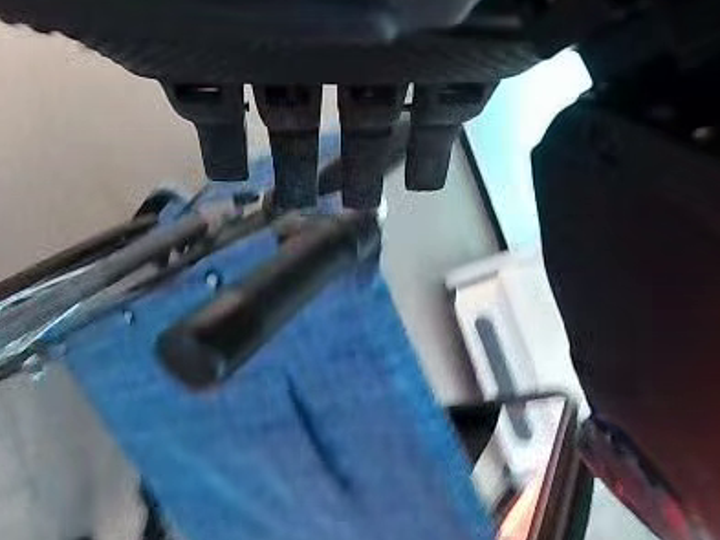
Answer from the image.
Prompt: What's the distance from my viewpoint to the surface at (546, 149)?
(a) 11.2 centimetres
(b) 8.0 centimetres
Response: b

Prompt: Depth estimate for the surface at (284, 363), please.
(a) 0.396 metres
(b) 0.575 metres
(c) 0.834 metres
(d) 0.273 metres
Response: a

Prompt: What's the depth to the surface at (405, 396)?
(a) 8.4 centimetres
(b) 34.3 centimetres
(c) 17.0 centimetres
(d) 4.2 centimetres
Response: b

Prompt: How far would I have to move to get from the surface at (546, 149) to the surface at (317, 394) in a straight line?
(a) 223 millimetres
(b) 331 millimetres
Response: b

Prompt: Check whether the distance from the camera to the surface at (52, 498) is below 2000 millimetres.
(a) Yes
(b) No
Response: a

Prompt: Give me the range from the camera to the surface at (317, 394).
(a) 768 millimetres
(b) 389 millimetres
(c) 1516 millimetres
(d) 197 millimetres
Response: b

